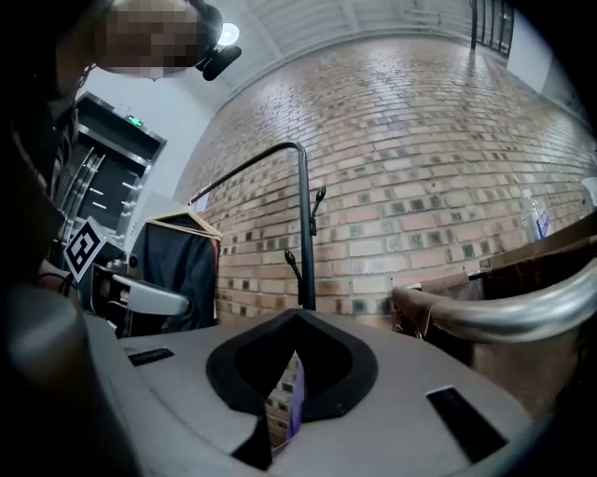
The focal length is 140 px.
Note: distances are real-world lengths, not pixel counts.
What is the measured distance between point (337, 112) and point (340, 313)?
1061 mm

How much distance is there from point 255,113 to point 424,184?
1.745 metres

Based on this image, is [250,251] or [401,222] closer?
[401,222]

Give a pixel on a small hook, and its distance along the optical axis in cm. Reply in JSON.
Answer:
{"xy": [292, 264], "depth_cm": 29.9}

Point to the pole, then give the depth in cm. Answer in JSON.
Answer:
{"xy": [303, 234], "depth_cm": 29.9}

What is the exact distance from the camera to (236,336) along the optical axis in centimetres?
6.2

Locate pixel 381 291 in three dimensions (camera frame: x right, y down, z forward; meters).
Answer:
(0.256, 0.165, 0.390)

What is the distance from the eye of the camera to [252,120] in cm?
117.9

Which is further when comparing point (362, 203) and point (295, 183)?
point (295, 183)

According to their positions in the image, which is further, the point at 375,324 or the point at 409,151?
the point at 409,151

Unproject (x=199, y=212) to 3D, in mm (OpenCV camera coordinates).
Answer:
(-874, -221, 1072)

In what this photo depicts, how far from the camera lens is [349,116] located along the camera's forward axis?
24.96 inches

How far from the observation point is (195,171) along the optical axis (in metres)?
1.515

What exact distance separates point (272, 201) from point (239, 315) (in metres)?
0.586

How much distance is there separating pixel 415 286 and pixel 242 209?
0.867 metres

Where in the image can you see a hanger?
[183, 226]

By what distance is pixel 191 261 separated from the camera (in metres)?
0.657

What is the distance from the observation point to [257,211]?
72.4 cm

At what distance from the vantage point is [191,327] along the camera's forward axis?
1.777 ft

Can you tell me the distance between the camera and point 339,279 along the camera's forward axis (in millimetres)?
461
